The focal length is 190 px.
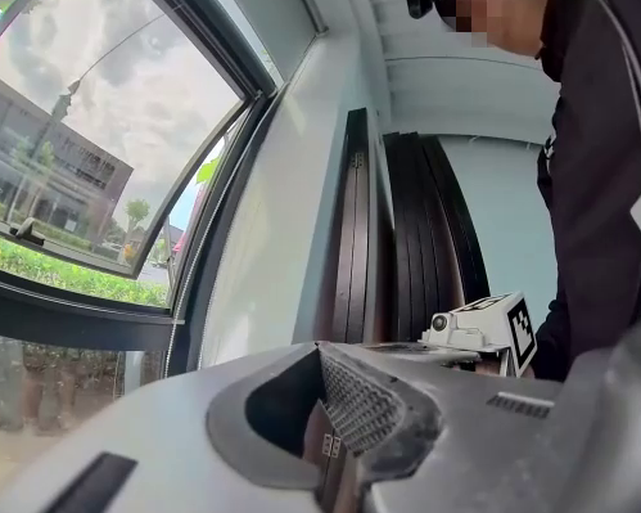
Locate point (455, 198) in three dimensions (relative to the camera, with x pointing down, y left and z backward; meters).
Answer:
(-0.157, -0.373, -0.465)

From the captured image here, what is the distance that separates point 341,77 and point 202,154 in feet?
1.812

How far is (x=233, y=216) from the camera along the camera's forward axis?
48.7 cm

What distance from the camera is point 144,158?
42.8 centimetres

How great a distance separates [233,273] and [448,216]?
1.866 ft

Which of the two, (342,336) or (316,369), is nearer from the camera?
(316,369)

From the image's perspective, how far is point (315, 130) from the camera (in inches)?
18.84

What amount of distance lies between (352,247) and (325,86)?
578 millimetres

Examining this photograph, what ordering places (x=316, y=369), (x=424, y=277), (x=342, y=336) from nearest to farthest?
(x=316, y=369) → (x=342, y=336) → (x=424, y=277)

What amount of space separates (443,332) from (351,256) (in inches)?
10.03

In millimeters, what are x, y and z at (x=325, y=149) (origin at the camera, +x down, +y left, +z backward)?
(-264, -14, -442)

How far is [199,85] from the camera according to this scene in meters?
0.440

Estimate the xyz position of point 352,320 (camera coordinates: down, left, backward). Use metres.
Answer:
(0.125, -0.063, -0.366)

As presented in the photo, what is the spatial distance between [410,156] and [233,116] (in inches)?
24.32

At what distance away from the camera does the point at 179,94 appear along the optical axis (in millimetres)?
407

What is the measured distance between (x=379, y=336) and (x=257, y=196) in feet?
1.497

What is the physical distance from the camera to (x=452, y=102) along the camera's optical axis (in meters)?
1.144

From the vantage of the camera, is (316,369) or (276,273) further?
(276,273)

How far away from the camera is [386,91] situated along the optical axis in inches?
47.52

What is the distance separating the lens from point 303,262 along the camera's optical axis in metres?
0.374

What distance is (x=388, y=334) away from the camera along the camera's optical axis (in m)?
0.441

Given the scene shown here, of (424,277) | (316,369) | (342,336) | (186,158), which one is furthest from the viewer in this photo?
(186,158)
